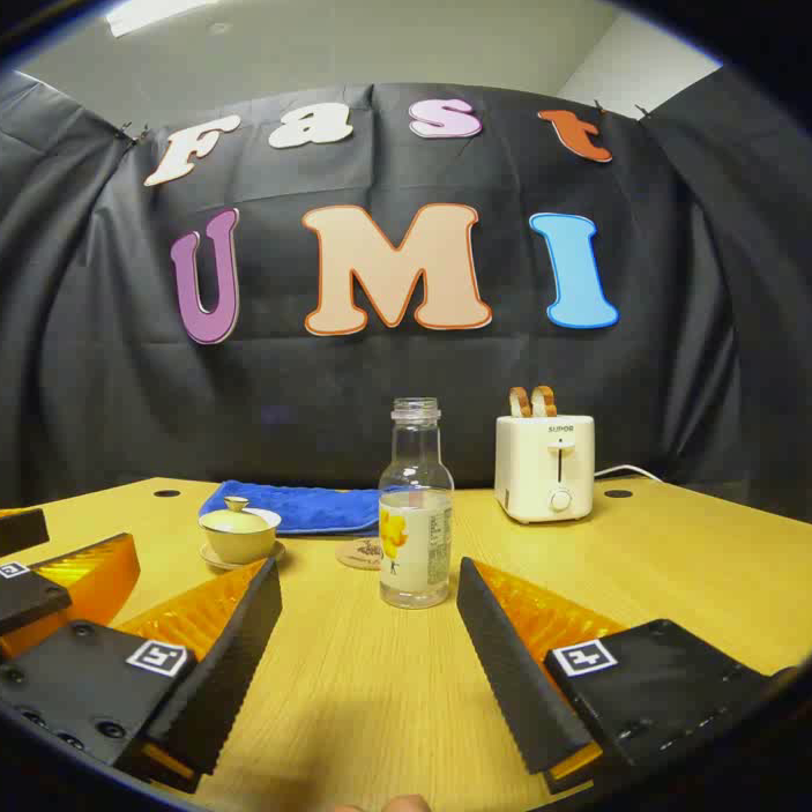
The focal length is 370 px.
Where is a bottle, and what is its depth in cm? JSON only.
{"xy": [417, 511], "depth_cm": 27.1}
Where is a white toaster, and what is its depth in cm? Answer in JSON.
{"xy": [545, 467], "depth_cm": 45.6}
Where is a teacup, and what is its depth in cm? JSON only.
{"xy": [239, 538], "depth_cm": 32.5}
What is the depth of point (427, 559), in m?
0.273
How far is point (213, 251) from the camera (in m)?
0.675
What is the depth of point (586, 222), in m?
0.621
